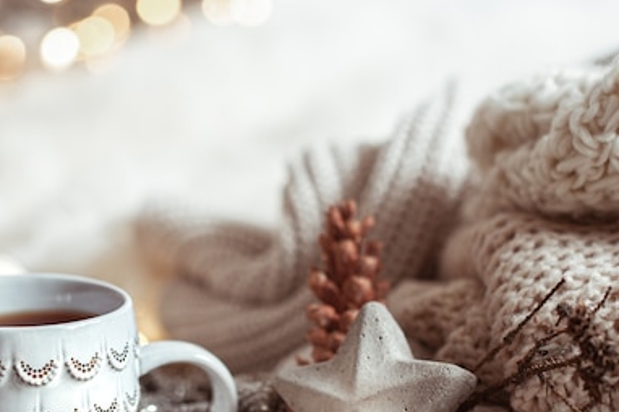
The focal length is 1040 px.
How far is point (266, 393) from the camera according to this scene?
26.8 inches

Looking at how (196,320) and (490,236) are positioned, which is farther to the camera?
(196,320)

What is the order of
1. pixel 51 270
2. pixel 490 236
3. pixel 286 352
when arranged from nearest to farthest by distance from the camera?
1. pixel 490 236
2. pixel 286 352
3. pixel 51 270

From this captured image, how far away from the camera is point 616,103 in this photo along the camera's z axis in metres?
0.59

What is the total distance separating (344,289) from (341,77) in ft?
2.04

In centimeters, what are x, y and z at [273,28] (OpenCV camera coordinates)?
(-5, -23, 137)

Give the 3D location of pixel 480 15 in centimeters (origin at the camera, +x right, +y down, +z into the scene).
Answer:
(22, -24, 136)

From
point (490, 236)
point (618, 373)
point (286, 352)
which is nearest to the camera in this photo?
point (618, 373)

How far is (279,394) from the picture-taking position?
0.63 m

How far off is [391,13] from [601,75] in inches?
30.1

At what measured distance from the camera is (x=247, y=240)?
914 mm

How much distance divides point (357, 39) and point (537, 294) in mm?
791

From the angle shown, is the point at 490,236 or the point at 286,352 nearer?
the point at 490,236

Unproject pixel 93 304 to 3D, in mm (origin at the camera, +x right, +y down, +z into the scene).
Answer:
(-131, 59, 624)

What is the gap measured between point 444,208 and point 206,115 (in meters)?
0.47

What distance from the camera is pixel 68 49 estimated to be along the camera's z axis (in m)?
1.58

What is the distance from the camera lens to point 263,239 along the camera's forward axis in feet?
3.01

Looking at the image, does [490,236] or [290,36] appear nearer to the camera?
[490,236]

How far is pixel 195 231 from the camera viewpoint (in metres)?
0.92

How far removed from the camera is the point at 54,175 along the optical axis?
1.16 metres

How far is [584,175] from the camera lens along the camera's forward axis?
23.7 inches

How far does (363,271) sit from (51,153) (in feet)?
2.00

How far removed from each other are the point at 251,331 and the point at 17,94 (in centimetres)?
68
